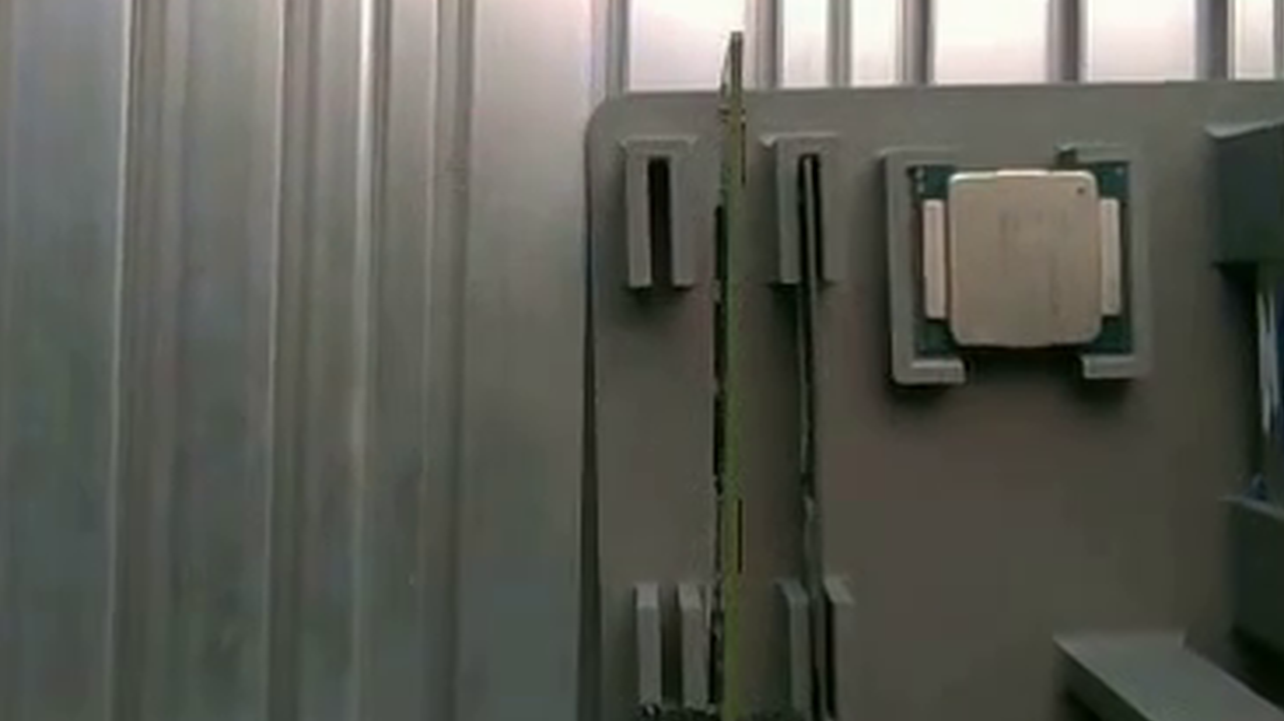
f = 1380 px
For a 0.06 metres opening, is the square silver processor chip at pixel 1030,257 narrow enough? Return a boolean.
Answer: true
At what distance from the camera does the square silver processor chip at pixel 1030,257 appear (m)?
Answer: 0.339 metres
